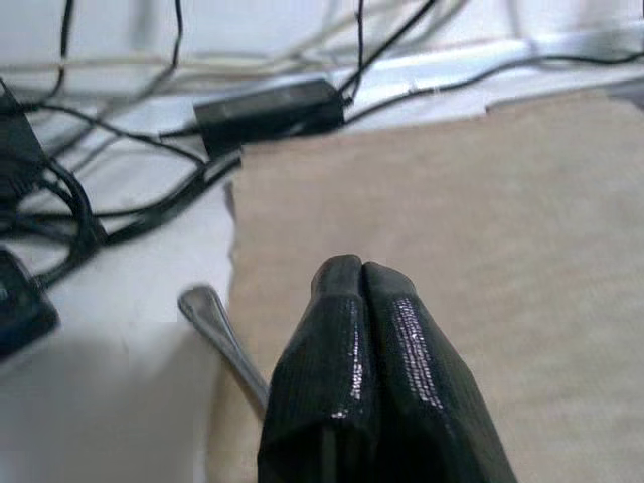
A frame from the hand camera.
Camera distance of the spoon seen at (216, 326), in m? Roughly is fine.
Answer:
Roughly 0.21 metres from the viewpoint.
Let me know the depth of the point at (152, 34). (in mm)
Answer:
366 millimetres.
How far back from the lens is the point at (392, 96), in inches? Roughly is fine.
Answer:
Roughly 17 inches from the viewpoint.
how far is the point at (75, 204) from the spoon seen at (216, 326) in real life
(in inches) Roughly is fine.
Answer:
About 5 inches, straight-line.
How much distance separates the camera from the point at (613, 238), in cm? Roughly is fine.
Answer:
Close to 24 centimetres.
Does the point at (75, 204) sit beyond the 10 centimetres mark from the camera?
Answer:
yes
